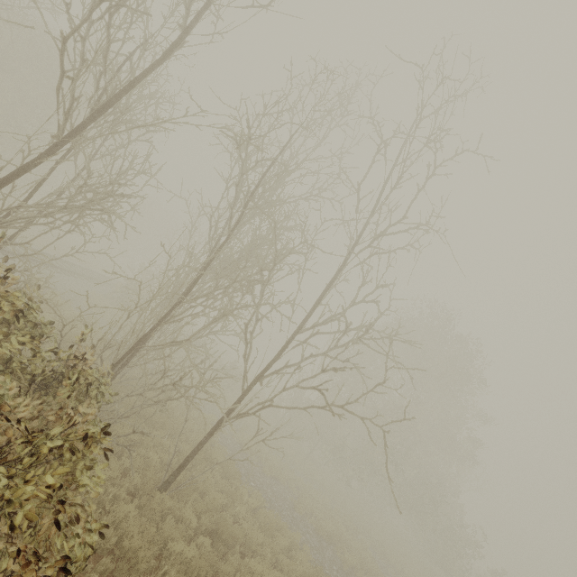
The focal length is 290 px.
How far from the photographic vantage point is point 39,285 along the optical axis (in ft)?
16.6

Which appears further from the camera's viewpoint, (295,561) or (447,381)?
(447,381)

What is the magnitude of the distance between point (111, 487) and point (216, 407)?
13.7 meters

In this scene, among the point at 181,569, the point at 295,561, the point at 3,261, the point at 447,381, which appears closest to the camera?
the point at 3,261

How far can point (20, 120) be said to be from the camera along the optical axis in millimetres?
19828

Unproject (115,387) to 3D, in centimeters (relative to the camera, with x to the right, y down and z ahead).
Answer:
(-626, 358, 1046)

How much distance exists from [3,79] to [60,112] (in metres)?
3.55

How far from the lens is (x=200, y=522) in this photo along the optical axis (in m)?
7.92

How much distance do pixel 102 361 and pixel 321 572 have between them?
9.90 metres

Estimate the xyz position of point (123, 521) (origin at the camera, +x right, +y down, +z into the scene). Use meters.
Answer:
(-3.49, 4.94, 6.12)

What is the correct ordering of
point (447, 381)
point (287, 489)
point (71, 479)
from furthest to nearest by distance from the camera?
point (447, 381)
point (287, 489)
point (71, 479)

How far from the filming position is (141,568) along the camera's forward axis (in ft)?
17.4

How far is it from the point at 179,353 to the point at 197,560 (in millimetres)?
19723

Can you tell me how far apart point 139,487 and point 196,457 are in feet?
11.1

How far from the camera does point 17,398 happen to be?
10.8 ft

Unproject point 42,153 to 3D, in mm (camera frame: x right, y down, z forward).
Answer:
(-4717, -2588, 5539)

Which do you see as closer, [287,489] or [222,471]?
[222,471]

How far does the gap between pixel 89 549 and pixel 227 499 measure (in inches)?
251

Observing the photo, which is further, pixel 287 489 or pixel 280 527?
pixel 287 489

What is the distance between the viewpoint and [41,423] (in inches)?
165

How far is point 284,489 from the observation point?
52.0 feet

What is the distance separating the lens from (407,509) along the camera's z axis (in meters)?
24.2
